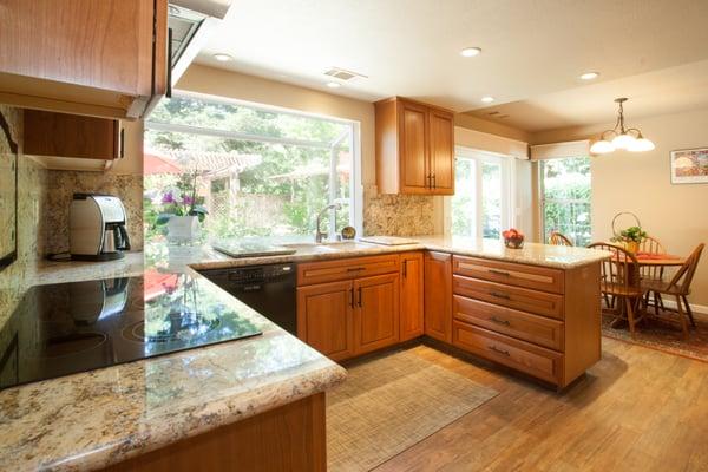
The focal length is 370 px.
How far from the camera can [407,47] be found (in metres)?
2.37

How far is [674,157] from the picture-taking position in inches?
170

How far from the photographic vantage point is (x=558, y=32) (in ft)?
7.06

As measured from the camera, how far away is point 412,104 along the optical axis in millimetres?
3471

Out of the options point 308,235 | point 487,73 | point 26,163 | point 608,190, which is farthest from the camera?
point 608,190

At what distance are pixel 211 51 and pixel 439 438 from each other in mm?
2704

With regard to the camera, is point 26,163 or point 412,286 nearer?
point 26,163

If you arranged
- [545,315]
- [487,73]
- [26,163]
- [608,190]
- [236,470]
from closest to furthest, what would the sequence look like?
[236,470]
[26,163]
[545,315]
[487,73]
[608,190]

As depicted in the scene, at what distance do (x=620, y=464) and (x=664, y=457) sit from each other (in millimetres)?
255

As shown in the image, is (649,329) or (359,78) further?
(649,329)

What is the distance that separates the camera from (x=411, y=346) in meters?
3.15

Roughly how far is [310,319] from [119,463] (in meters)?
2.01

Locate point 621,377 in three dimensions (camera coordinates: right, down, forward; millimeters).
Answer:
(1872, 988, 2564)

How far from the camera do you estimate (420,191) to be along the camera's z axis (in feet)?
11.7

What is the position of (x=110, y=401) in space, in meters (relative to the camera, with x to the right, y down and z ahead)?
(-0.40, 0.27, 0.60)

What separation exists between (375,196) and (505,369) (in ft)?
6.16

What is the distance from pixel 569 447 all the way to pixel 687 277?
263 centimetres

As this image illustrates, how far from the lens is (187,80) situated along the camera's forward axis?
258 cm

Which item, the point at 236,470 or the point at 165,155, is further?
the point at 165,155

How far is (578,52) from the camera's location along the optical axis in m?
2.42

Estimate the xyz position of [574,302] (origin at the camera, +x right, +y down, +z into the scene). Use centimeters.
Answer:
(138, 42, 229)

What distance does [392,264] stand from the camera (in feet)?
9.61

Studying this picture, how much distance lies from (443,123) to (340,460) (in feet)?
10.3
